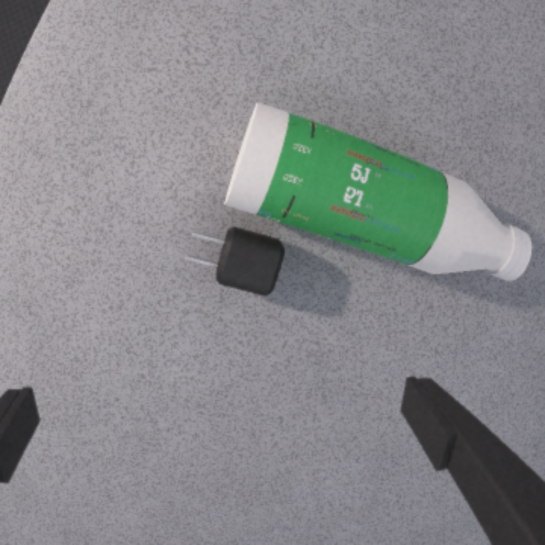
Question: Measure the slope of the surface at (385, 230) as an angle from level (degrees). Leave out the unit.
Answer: 30

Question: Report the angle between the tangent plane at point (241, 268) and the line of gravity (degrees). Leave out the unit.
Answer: 89

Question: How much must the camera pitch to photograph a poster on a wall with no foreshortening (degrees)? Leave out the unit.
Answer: 75

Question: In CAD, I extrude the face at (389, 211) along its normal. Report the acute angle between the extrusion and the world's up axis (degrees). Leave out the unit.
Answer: 8

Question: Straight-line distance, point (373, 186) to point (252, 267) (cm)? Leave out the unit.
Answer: 7

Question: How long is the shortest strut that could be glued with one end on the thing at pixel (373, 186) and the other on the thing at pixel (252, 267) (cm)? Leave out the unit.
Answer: 1

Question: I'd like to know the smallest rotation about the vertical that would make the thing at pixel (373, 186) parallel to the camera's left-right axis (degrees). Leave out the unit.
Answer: 19

